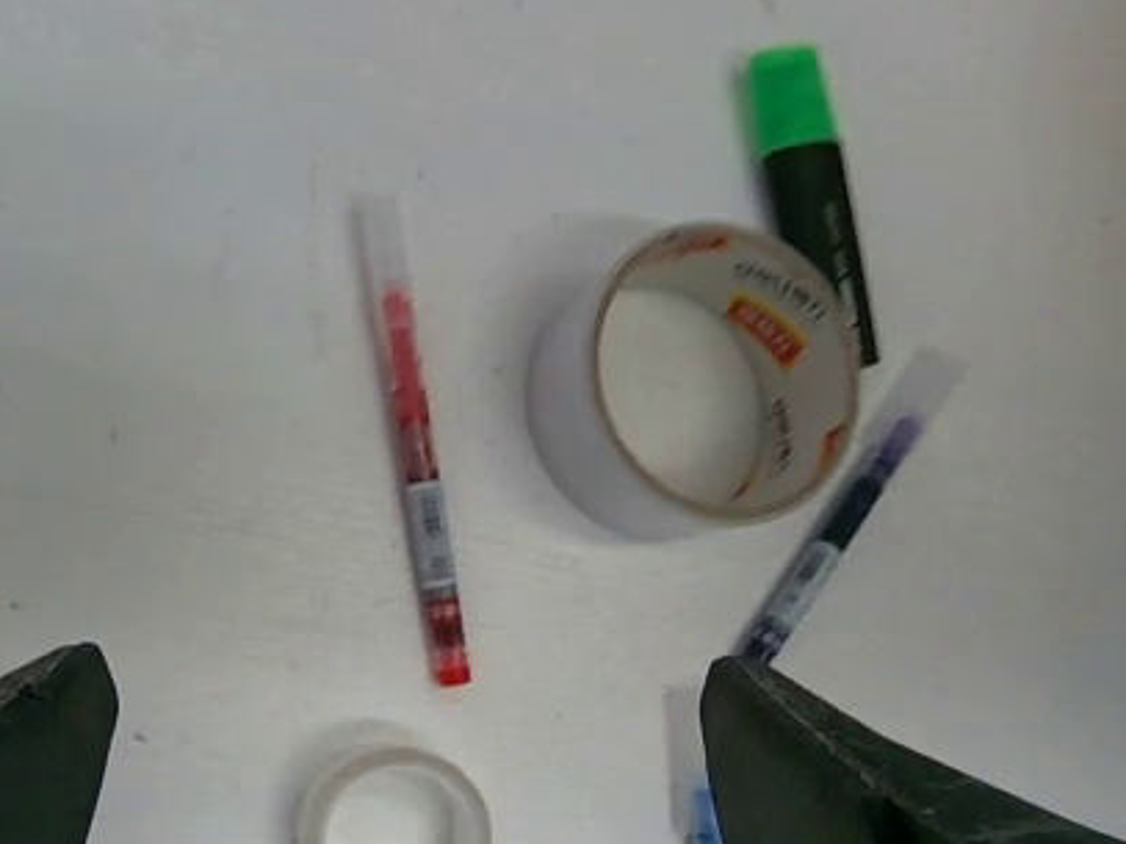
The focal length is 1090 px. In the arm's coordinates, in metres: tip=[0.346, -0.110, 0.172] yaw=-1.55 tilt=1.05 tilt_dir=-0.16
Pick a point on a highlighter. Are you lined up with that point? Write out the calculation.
Highlighter: at (789, 101)
Going straight down, the gripper lands at: (259, 689)
Gap right in the image ~ 0.159 m
Gap up in the image ~ 0.186 m
Image right, in the arm's axes = (cos(yaw), sin(yaw)) = (cos(-1.55), sin(-1.55)) = (0.021, -1.000)
Image up, in the arm's axes = (-sin(yaw), cos(yaw)) = (1.000, 0.021)
Move = gap right * image right + gap up * image up = 0.159 * (0.021, -1.000) + 0.186 * (1.000, 0.021) = (0.189, -0.155) m
Target = tip + move = (0.346, -0.110) + (0.189, -0.155) = (0.535, -0.265) m
Distance to move = sqrt(0.189**2 + (-0.155)**2) = 0.244 m
Lined up (within 0.02 m)? 0.244 >= 0.02, so no
